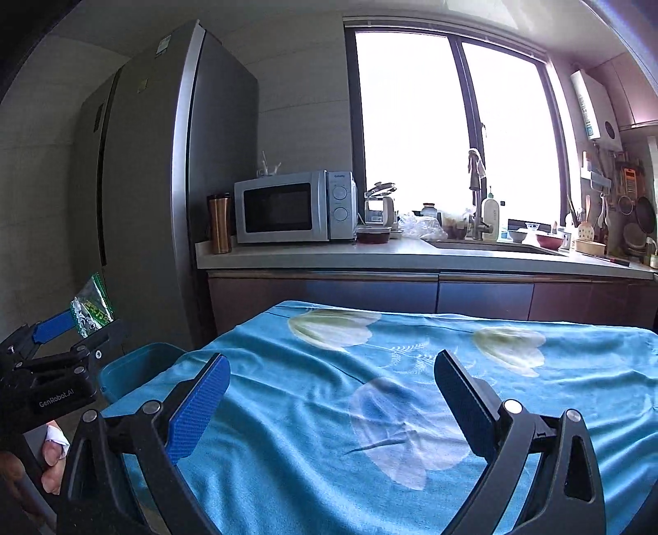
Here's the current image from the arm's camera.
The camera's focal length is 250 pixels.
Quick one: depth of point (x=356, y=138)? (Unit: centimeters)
117.5

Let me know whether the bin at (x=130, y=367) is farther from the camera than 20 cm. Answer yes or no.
yes

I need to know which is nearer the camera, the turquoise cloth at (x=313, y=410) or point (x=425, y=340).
turquoise cloth at (x=313, y=410)

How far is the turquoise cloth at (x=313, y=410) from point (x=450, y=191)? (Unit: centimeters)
133.8

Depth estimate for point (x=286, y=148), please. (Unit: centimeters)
116.3

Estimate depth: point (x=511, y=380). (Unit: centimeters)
24.7

